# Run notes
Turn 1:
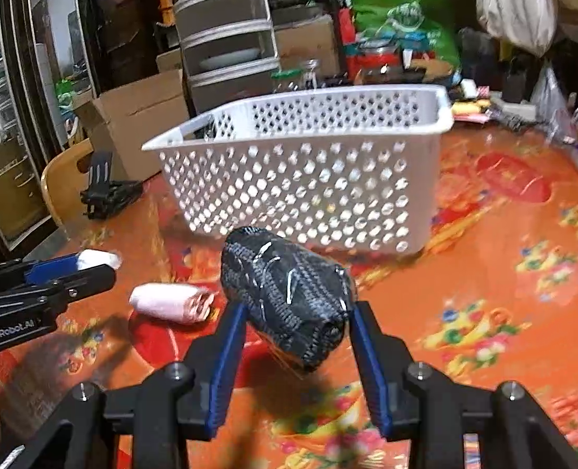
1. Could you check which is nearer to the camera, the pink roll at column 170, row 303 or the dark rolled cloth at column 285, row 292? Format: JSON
{"estimate": "dark rolled cloth"}
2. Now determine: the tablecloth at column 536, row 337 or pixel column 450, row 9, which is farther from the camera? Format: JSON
{"estimate": "pixel column 450, row 9"}
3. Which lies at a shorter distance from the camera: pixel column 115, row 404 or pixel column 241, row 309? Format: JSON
{"estimate": "pixel column 115, row 404"}
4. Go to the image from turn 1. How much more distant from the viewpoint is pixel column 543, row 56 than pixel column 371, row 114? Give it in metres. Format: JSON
{"estimate_m": 0.225}
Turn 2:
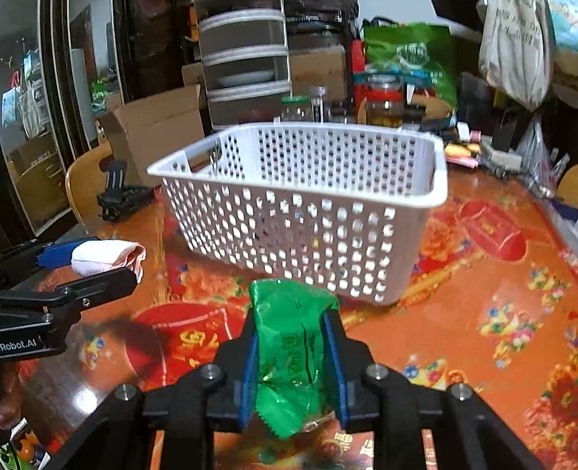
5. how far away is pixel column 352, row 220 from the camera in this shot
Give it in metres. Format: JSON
{"estimate_m": 0.201}
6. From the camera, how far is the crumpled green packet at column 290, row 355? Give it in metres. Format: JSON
{"estimate_m": 0.099}
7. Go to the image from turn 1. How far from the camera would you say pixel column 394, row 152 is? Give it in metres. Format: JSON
{"estimate_m": 0.210}
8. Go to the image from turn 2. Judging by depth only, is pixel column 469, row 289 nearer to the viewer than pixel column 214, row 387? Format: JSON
{"estimate": false}
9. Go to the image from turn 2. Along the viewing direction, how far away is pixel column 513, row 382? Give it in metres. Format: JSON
{"estimate_m": 0.161}
